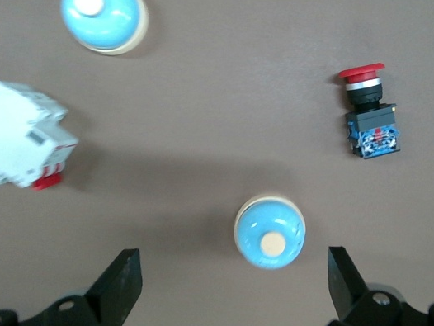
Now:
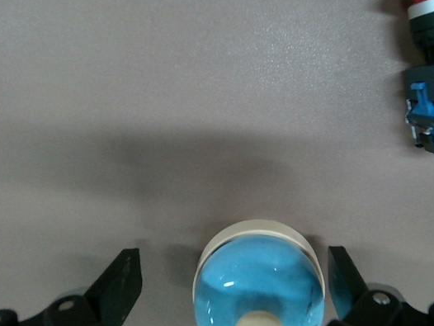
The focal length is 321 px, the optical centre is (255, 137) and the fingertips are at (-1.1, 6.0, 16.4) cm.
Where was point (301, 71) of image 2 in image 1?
[292, 113]
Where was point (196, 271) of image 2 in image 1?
[237, 219]
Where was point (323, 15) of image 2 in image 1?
[304, 84]
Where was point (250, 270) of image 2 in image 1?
[266, 216]
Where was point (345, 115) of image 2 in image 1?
[315, 137]
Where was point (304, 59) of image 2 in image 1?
[294, 107]
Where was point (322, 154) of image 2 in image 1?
[303, 157]
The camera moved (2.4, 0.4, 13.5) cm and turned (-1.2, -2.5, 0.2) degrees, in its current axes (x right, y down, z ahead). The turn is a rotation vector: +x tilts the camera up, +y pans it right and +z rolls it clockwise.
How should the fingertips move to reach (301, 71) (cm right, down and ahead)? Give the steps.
In image 1: (292, 113)
Lens distortion: small
With the camera's turn undone = (292, 113) rotated by (1.2, 2.5, -0.2) degrees = (306, 106)
Shift in y = 106 − 71 = 35 px
Pixels from centre = 106 − 137 = -31 px
Depth = (focal length × move down − pixels from centre × move ahead) / shift = (321 × 0.4 − (-31) × 13.5) / 35 = (128.4 − (-418.5)) / 35 = 546.9 / 35 = 15.6 cm
Right of the camera = (x − centre x) × depth / focal length = (301 − 255) × 15.6 / 321 = 2.2 cm
Down from the camera = (y − centre y) × depth / focal length = (71 − 137) × 15.6 / 321 = -3.2 cm
Offset = (right, down, depth) − fingertips = (2.2, -3.2, 15.6) − (-1.1, 6.0, 16.4) = (3.3, -9.2, -0.8) cm
Would the fingertips close on that exact spot? no
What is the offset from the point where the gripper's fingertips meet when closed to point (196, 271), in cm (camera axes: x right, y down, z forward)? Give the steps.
In image 1: (237, 219)
Lens distortion: small
With the camera's turn undone = (237, 219) rotated by (1.2, 2.5, -0.2) degrees = (251, 212)
Shift in y = 212 − 271 = -59 px
Pixels from centre = 212 − 137 = 75 px
Depth = (focal length × move down − pixels from centre × move ahead) / shift = (321 × 0.4 − 75 × 13.5) / (-59) = (128.4 − 1012.5) / (-59) = -884.1 / (-59) = 15.0 cm
Right of the camera = (x − centre x) × depth / focal length = (196 − 255) × 15.0 / 321 = -2.8 cm
Down from the camera = (y − centre y) × depth / focal length = (271 − 137) × 15.0 / 321 = 6.3 cm
Offset = (right, down, depth) − fingertips = (-2.8, 6.3, 15.0) − (-1.1, 6.0, 16.4) = (-1.7, 0.3, -1.4) cm
Would the fingertips close on that exact spot? yes
